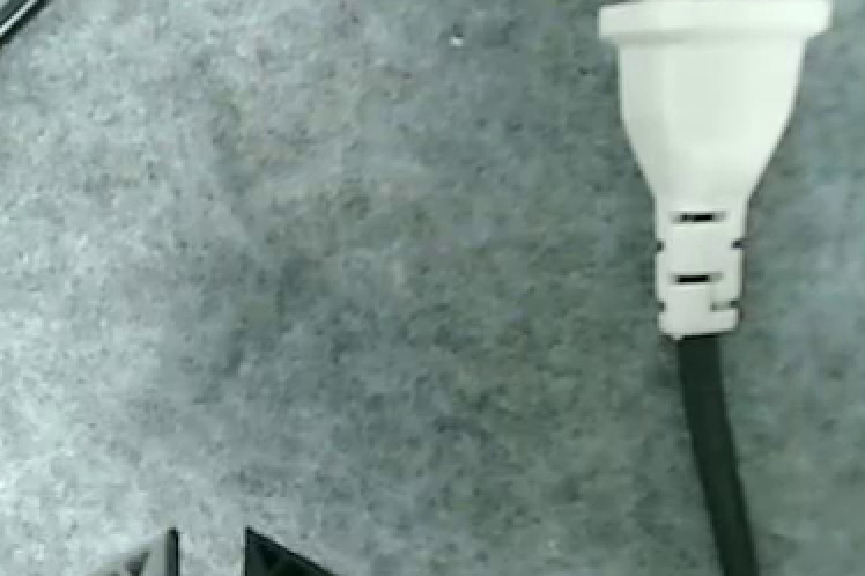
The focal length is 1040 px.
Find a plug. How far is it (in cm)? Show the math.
Position in the image: (708, 63)
Endpoints: (619, 60), (791, 113)
Apparent size = sqrt((791 - 619)^2 + (113 - 60)^2) = 180 px
Physical size: about 2.1 cm
Depth = focal length * physical size / apparent size = 1040 * 2.1 / 180 = 12.1 cm
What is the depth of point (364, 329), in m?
0.143
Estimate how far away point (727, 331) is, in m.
0.130
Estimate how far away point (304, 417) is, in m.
0.146
